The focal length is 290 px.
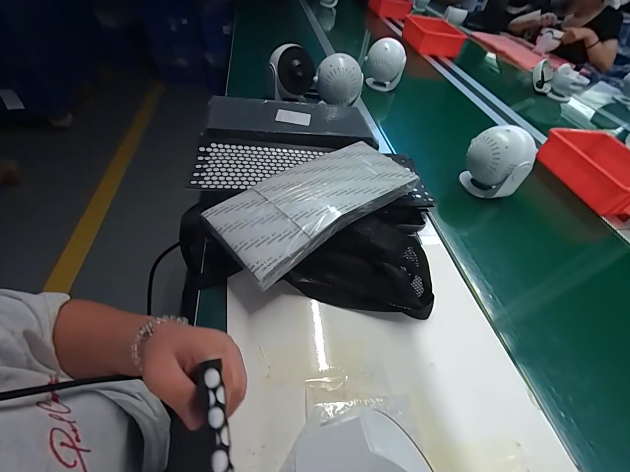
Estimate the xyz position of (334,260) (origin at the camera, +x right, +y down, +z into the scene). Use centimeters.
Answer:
(2.6, 3.4, 38.5)

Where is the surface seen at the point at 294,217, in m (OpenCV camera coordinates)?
(-0.027, -0.024, 0.372)

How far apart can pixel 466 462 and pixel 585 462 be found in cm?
13.9

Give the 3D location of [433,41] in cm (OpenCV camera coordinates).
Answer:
(50.2, -82.6, 121.1)

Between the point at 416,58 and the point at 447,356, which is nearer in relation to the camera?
the point at 447,356

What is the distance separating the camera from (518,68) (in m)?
1.475

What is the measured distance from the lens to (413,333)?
37.2 centimetres

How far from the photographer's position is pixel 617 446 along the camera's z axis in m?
0.319

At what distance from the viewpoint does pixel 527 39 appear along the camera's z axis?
4.933ft

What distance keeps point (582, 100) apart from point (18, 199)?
2690 mm

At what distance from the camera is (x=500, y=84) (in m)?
1.593

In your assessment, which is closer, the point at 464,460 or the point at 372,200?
the point at 464,460

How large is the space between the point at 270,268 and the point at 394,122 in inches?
66.89

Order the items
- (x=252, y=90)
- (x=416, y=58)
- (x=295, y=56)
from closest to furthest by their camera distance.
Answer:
1. (x=295, y=56)
2. (x=252, y=90)
3. (x=416, y=58)

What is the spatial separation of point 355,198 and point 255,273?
0.173 metres

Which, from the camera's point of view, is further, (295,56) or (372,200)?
(295,56)

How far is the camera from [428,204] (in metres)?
0.515

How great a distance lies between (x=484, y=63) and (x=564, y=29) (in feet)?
1.126

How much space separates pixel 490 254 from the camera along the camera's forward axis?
0.744m

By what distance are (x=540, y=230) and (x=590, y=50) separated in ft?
4.285

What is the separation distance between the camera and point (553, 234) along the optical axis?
26.42 inches

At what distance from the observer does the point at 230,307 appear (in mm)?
366

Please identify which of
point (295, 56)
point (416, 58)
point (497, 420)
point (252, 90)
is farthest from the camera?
point (416, 58)
